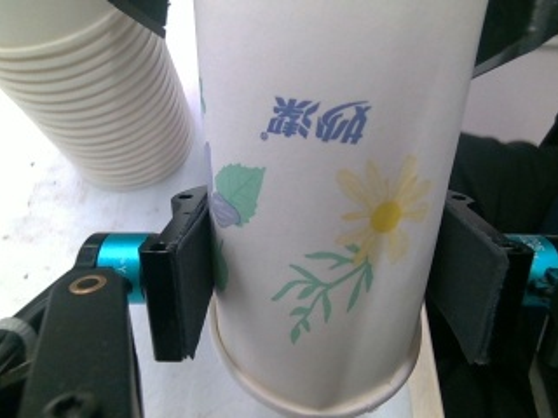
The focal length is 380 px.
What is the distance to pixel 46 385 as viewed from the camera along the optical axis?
0.149ft

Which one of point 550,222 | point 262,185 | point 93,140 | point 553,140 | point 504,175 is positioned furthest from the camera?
point 553,140

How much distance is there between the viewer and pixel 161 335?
0.227 feet

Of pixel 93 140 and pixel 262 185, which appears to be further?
pixel 93 140

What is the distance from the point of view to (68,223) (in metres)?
0.204

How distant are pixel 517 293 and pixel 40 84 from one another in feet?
0.540

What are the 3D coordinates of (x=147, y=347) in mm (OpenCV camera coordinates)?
(-61, 64, 175)

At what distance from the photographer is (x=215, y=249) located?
0.078 metres

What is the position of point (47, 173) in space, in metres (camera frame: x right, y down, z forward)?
(-0.133, -0.021, 0.219)

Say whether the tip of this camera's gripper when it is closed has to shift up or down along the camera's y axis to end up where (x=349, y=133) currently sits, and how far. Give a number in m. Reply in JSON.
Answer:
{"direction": "up", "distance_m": 0.019}

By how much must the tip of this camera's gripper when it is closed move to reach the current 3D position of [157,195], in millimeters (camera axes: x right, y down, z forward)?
(-78, -15, 96)

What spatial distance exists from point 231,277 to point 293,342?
0.68 inches

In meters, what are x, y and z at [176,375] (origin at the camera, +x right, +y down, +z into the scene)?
(-0.045, 0.074, 0.168)

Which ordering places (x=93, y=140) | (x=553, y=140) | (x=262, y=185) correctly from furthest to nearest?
(x=553, y=140)
(x=93, y=140)
(x=262, y=185)

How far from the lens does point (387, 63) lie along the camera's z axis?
53 millimetres

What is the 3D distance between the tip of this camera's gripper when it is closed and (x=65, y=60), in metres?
0.109

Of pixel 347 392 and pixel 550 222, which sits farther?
pixel 550 222

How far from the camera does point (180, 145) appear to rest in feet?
0.682

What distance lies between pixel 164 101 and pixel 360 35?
148 mm

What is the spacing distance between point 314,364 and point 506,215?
294 mm

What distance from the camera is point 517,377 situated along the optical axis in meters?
0.258

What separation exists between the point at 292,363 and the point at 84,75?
131 millimetres

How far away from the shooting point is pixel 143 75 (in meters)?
0.161

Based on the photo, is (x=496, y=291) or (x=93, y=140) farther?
(x=93, y=140)

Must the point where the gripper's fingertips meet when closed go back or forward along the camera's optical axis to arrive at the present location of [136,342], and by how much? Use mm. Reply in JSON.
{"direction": "forward", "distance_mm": 63}

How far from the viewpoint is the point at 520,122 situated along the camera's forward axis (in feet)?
3.128
